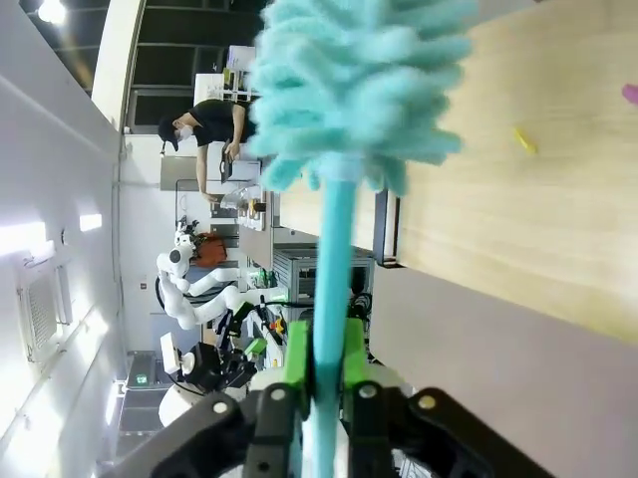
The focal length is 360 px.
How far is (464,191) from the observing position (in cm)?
25.0

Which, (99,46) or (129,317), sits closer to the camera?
(99,46)

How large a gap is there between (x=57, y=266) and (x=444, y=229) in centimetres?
351.2

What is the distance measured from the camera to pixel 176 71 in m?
4.631

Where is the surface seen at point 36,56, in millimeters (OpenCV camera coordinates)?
(-2239, -1497, 1930)

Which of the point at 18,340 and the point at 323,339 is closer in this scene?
the point at 323,339

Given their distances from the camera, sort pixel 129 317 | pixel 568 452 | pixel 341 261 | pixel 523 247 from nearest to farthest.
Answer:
pixel 341 261 < pixel 523 247 < pixel 568 452 < pixel 129 317

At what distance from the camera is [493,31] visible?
20.4cm

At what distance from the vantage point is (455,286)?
72.5cm

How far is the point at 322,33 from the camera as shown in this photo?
0.094 m

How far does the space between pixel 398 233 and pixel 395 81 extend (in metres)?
0.244

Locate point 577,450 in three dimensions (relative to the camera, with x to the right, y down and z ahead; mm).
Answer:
(421, 335, 410)

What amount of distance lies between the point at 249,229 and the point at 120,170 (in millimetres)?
3732

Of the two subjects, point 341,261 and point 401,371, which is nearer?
point 341,261

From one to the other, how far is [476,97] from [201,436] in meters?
0.260

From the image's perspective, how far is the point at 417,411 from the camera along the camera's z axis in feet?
0.301

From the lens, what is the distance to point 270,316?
2506mm

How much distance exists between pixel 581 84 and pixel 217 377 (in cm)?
64.0

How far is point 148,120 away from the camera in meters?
4.746

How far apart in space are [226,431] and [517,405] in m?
0.647

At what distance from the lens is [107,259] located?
454.5 cm

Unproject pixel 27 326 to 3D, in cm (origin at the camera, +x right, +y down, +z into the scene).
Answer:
(-214.7, 59.6, 199.2)

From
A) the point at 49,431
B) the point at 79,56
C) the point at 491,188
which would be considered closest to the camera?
the point at 491,188
